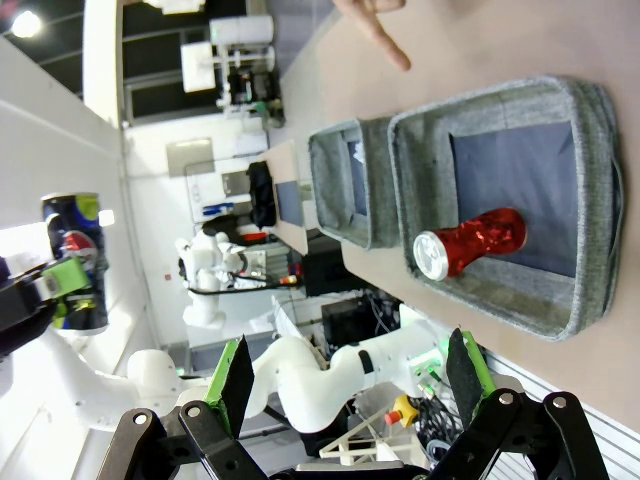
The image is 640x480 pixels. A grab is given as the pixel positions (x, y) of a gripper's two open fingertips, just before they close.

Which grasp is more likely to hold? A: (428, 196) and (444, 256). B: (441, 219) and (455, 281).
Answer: B

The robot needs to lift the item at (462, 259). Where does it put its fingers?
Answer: [[445, 217], [460, 283]]

